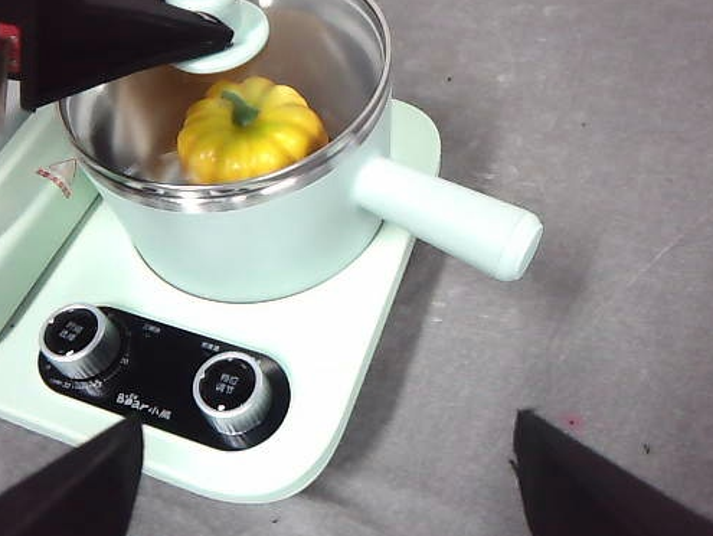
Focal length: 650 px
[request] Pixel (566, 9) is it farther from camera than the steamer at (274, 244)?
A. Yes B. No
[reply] A.
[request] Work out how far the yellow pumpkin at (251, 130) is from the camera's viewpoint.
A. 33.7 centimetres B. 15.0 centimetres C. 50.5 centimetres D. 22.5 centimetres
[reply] A.
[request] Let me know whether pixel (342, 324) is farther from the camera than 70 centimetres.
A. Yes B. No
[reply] B.
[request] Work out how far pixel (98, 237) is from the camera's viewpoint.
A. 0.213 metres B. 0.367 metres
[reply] B.
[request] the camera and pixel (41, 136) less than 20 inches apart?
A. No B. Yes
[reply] B.
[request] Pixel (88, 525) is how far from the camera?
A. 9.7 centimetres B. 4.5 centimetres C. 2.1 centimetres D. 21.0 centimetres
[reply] A.
